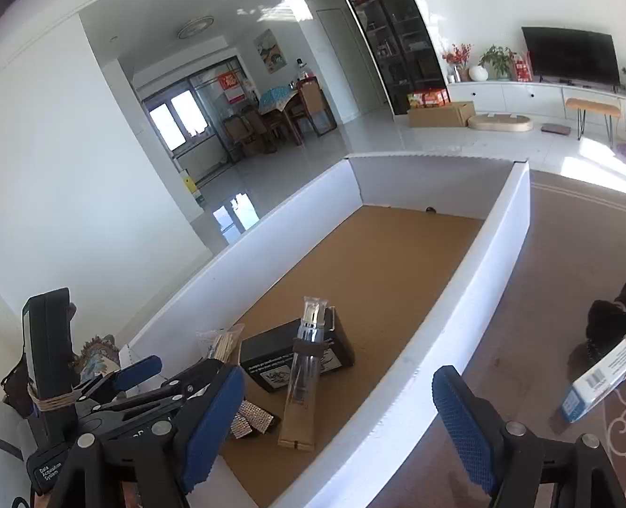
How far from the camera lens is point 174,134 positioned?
4.441 meters

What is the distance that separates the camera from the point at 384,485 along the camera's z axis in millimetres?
159

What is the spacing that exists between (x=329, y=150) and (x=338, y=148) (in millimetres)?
123

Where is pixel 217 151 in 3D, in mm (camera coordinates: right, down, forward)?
(-1789, -1950, 4991)

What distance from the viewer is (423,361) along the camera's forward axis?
0.457 feet

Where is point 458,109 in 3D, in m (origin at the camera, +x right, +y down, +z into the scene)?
(1.298, -1.392, 2.214)

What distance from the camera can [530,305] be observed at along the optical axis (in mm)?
227

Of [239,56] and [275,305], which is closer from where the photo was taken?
[275,305]

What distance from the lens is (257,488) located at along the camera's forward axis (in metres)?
0.191

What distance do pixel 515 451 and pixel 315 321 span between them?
0.192 metres

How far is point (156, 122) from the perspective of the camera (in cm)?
416.9

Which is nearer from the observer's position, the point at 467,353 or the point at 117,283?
the point at 467,353

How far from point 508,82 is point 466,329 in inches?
113.21

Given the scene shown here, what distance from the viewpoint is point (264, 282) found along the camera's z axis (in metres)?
0.431

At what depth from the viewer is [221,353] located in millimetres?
338

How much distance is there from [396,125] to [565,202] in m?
3.174

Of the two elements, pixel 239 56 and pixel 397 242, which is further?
pixel 239 56
